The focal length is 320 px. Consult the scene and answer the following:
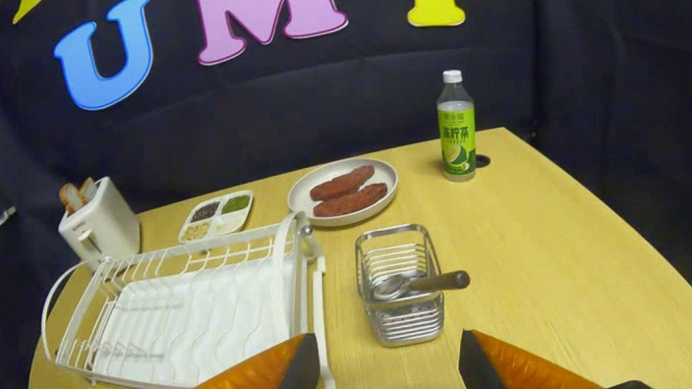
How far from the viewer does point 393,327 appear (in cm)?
27.0

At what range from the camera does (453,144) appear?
50.4 cm

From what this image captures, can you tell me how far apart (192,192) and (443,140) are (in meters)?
0.67

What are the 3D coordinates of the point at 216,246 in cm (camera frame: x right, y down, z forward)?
(-18.7, 8.1, 43.1)

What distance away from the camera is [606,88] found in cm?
57.5

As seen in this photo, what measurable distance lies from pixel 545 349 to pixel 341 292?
0.806ft

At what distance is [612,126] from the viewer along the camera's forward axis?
1.978ft

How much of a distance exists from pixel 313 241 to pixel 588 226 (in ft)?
1.27

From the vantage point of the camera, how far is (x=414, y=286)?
0.842 feet

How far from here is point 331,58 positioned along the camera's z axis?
27.09 inches

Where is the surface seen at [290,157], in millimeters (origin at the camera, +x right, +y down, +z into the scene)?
(-143, -108, 809)

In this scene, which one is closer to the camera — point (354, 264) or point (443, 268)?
point (443, 268)

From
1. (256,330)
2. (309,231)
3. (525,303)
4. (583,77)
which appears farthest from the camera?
(583,77)

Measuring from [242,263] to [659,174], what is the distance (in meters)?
0.93

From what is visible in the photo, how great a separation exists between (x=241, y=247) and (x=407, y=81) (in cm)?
57.3

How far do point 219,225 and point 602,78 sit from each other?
97.7 cm

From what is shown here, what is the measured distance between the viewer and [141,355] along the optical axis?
1.082 ft

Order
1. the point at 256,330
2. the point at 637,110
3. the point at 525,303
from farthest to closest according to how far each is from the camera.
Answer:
1. the point at 637,110
2. the point at 256,330
3. the point at 525,303

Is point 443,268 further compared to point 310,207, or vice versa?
point 310,207

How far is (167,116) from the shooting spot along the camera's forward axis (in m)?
0.70

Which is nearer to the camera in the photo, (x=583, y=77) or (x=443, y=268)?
(x=443, y=268)

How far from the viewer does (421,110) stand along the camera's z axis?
78.1 cm

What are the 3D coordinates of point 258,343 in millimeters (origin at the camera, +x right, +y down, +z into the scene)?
(-106, 191, 322)
